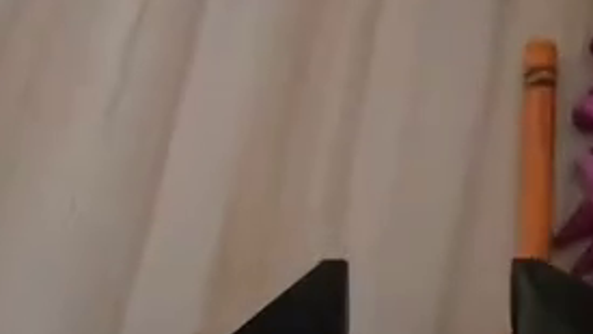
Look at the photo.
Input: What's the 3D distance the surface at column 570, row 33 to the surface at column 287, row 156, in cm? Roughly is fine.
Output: Around 9 cm, point to point.
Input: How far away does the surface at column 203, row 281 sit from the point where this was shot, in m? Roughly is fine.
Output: Depth: 0.20 m.
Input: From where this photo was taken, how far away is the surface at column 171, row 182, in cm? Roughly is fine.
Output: I'd say 21 cm.
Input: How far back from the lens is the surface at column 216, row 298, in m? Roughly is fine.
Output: 0.19 m.
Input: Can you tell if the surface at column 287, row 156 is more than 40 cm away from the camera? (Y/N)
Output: N.
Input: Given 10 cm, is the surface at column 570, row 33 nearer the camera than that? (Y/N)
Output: N.
